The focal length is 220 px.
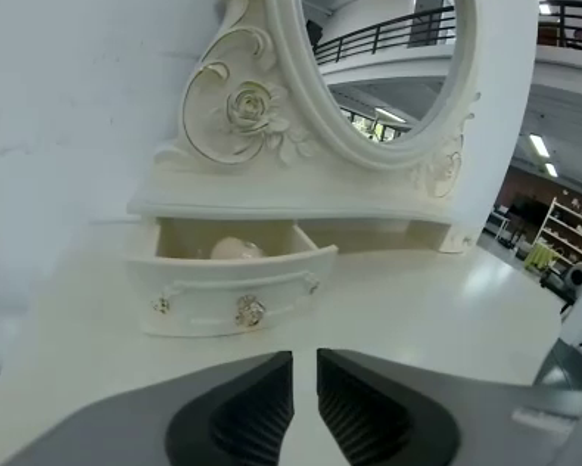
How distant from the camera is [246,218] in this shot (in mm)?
213

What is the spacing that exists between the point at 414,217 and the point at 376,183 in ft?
0.379

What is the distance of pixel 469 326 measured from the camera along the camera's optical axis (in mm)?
258

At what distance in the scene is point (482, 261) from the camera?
19.53 inches

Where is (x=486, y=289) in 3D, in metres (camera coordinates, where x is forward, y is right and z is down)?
(0.363, 0.409, 0.112)

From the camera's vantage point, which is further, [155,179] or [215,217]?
[155,179]

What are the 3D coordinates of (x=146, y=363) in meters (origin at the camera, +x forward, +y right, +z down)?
(0.143, -0.117, 0.103)

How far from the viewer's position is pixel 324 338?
0.207m

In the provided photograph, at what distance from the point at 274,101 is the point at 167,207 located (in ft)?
0.717

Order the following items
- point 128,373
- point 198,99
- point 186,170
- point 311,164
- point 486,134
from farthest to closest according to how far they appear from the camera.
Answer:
point 486,134 → point 311,164 → point 186,170 → point 198,99 → point 128,373

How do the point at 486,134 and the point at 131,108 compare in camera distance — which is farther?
the point at 486,134

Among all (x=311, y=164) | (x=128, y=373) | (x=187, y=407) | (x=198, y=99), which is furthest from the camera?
(x=311, y=164)

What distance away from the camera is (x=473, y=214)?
738mm

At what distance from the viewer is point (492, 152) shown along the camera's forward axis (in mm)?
629

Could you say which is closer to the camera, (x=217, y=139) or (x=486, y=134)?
(x=217, y=139)

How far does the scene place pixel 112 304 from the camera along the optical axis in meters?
0.181

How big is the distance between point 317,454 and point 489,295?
0.449 meters

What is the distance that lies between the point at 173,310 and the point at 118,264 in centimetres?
14.7

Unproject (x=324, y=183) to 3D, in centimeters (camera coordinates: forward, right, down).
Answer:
(39.1, 6.0, -8.9)

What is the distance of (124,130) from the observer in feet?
0.896

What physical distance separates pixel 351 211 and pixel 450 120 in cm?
42.0

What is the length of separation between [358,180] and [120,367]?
1.458ft

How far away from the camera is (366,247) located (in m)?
0.415
